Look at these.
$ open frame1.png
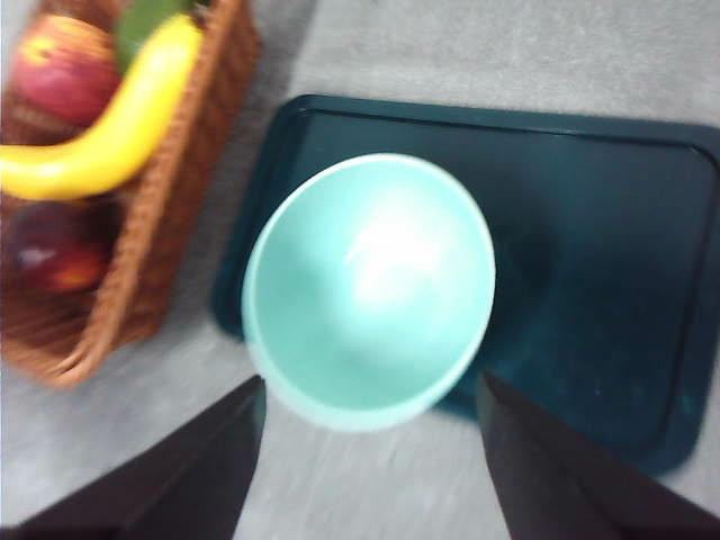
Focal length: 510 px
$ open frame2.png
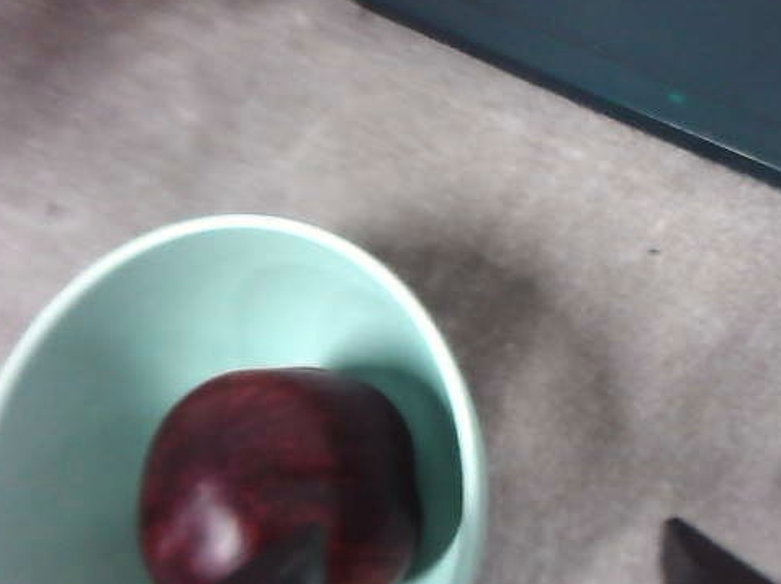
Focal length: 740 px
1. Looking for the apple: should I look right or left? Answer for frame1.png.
left
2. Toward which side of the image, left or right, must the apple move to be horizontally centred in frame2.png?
right
